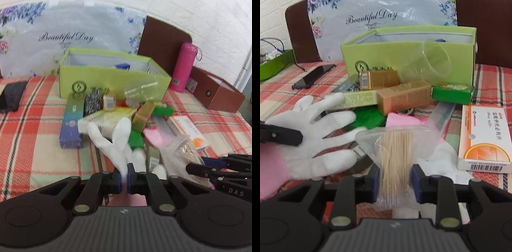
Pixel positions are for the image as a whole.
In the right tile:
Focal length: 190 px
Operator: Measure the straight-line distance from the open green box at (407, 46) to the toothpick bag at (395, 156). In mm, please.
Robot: ~237 mm
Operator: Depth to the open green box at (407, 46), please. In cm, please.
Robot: ~30.7 cm
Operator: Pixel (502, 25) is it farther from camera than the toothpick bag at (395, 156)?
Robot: yep
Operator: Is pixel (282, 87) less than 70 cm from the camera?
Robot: yep
